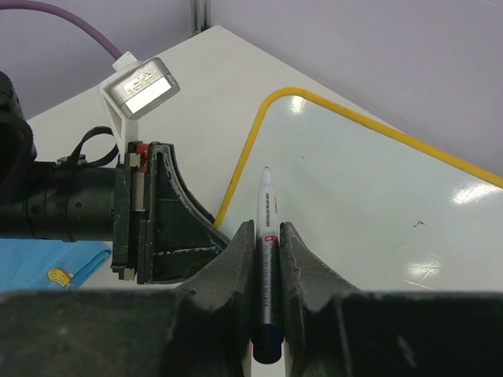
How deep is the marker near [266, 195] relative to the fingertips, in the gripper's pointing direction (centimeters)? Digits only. 2.7
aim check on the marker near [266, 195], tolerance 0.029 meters yes
